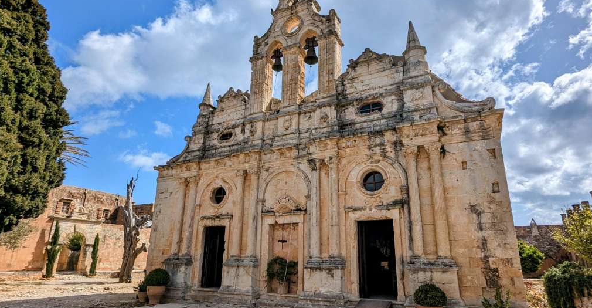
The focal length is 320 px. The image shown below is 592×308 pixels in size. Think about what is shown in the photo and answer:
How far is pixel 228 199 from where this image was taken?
1339cm

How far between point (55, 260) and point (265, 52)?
19.2 m

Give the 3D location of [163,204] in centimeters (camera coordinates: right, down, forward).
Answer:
(-607, 232, 1481)

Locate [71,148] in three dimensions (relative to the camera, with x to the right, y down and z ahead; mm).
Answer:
(-13534, -356, 19538)

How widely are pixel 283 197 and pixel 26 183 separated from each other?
10918 millimetres

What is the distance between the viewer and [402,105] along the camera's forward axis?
440 inches

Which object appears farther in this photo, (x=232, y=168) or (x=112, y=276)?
(x=112, y=276)

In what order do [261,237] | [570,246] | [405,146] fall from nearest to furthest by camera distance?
[570,246]
[405,146]
[261,237]

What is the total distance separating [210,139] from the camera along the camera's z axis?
15319mm

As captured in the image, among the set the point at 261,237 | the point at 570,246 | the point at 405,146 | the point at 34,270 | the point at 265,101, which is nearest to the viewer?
the point at 570,246

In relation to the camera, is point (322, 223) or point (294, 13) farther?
point (294, 13)

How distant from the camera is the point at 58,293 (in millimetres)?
14487

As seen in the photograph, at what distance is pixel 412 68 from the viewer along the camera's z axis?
449 inches

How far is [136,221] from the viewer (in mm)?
19490

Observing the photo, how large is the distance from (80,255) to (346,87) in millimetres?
23890

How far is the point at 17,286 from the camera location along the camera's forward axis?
642 inches

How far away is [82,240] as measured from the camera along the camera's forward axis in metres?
24.2

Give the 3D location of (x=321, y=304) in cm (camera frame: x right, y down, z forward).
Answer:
(78, 459, 974)

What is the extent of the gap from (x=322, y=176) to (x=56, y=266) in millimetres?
22953

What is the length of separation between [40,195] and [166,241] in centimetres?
615

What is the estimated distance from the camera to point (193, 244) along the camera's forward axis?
528 inches

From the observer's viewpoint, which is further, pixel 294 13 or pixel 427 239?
pixel 294 13

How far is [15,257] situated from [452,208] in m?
24.1
